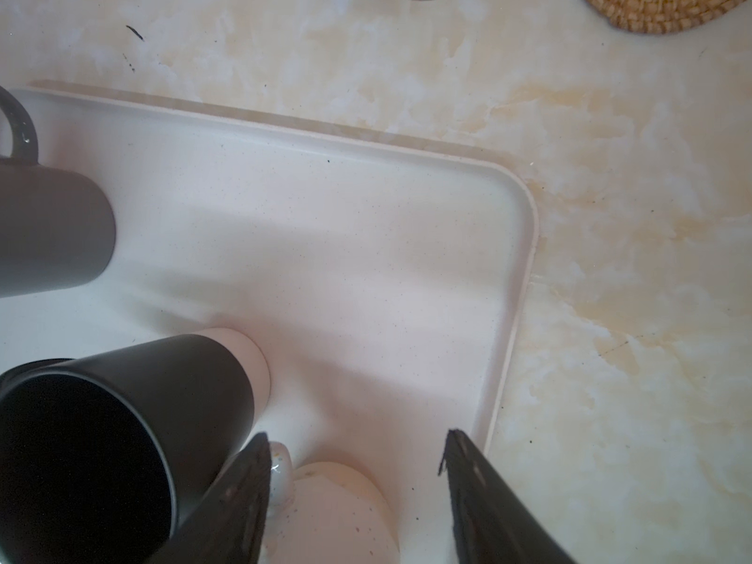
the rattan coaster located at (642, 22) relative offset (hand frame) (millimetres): right 151, up 124, forward 143
